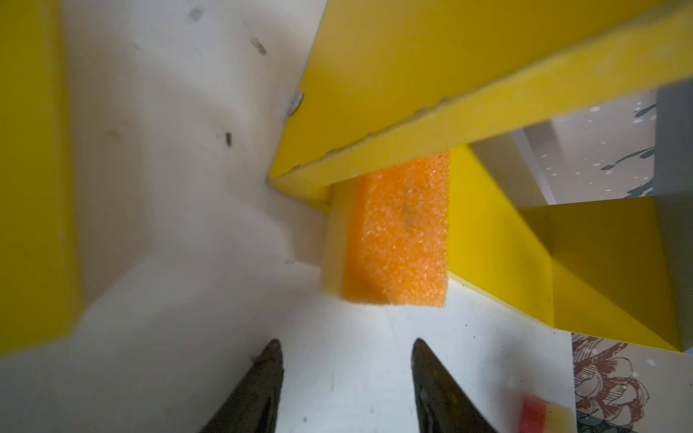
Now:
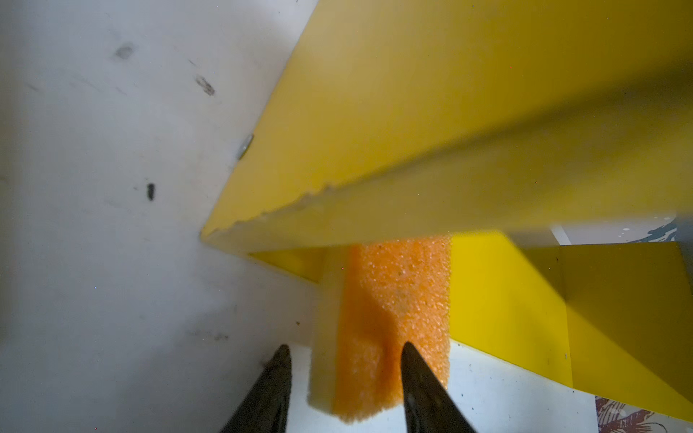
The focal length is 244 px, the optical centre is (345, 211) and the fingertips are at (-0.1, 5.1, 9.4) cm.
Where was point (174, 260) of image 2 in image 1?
[250, 198]
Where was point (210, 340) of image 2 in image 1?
[281, 263]
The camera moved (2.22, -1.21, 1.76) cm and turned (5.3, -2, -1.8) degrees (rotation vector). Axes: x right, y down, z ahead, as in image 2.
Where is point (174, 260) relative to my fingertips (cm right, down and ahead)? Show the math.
In image 1: (250, 198)
Lens distortion: small
Corrected for the turn = (250, 198) rotated by (-5.3, 2, 1.8) degrees = (260, 218)
Shift in x = 260 - 174 = 86 px
Pixels from centre = 260 - 345 = -85 px
Depth = (focal length * move right - pixels from centre * move ahead) / shift = (244 * 2.22 - (-85) * 1.76) / 86 = (541.68 - (-149.6)) / 86 = 691.28 / 86 = 8.0 cm
Right of the camera = (x - centre x) * depth / focal length = (174 - 345) * 8.0 / 244 = -5.6 cm
Down from the camera = (y - centre y) * depth / focal length = (260 - 211) * 8.0 / 244 = 1.6 cm
From the fingertips = (right, down, depth) - fingertips = (-5.6, 1.6, 8.0) - (-0.1, 5.1, 9.4) = (-5.5, -3.5, -1.4) cm
Between the fingers? no
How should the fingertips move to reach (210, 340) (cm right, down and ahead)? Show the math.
In image 1: (281, 263)
Lens distortion: small
Corrected for the turn = (281, 263) rotated by (-5.3, 2, 1.8) degrees = (287, 285)
Shift in x = 287 - 210 = 77 px
Pixels from centre = 287 - 345 = -58 px
Depth = (focal length * move right - pixels from centre * move ahead) / shift = (244 * 2.22 - (-58) * 1.76) / 77 = (541.68 - (-102.08)) / 77 = 643.76 / 77 = 8.4 cm
Right of the camera: about -4.6 cm
Down from the camera: about 4.2 cm
From the fingertips = (right, down, depth) - fingertips = (-4.6, 4.2, 8.4) - (-0.1, 5.1, 9.4) = (-4.5, -0.9, -1.0) cm
Between the fingers? maybe
